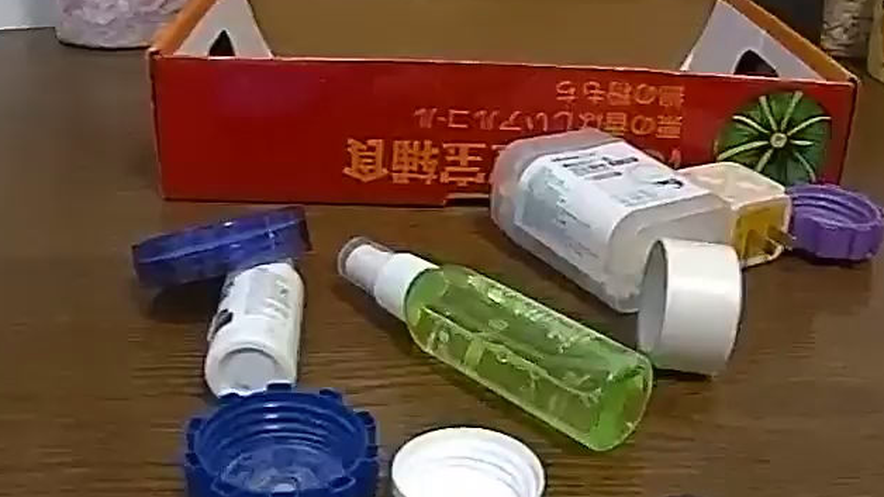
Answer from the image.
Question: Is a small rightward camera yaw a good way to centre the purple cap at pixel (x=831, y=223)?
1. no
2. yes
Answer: 2.

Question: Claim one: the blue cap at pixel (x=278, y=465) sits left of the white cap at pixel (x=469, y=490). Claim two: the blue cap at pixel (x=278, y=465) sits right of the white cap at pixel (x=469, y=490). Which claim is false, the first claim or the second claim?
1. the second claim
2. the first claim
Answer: 1.

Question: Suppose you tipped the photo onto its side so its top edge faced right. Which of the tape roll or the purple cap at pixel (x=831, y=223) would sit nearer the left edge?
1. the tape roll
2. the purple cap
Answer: 1.

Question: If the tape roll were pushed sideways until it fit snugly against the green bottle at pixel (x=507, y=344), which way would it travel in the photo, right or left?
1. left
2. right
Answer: 1.

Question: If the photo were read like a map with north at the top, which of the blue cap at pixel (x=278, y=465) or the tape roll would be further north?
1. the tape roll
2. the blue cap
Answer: 1.

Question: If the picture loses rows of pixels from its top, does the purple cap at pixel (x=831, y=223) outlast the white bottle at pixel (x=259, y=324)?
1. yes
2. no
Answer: 2.

